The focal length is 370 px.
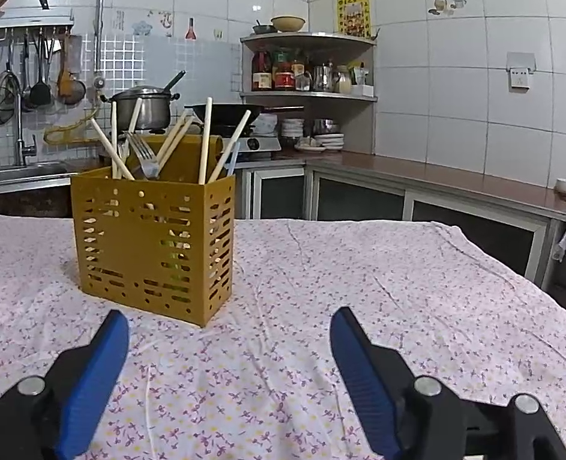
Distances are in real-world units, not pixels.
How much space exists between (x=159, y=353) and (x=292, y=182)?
54.23 inches

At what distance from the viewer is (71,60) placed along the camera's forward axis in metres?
1.318

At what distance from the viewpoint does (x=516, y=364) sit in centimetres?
26.6

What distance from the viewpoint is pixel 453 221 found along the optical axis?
1.148m

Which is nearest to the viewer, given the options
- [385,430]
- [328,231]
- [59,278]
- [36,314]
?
[385,430]

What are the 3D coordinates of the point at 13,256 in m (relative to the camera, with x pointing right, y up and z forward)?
(-0.364, -0.041, 0.407)

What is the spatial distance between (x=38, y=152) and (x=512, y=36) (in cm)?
217.9

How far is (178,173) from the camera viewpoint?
379mm

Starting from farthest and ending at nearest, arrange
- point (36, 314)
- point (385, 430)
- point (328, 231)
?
point (328, 231) > point (36, 314) > point (385, 430)

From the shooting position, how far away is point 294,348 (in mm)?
302

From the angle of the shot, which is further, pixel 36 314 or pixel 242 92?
pixel 242 92

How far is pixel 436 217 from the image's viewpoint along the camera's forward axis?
1193 millimetres

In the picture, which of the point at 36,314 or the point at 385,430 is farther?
the point at 36,314

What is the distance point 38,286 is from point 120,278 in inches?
4.42

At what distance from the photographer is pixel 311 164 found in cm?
161.0

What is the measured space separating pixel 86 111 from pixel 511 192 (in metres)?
1.777

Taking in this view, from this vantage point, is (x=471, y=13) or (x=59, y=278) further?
(x=471, y=13)

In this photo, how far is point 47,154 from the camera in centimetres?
135.5

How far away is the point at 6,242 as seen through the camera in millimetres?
454

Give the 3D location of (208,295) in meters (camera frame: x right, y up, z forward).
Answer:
(-0.067, -0.061, 0.331)

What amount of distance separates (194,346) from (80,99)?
1.565 metres

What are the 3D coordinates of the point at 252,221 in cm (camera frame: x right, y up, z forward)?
(-5.2, 1.4, 64.7)

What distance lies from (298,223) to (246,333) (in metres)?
0.343
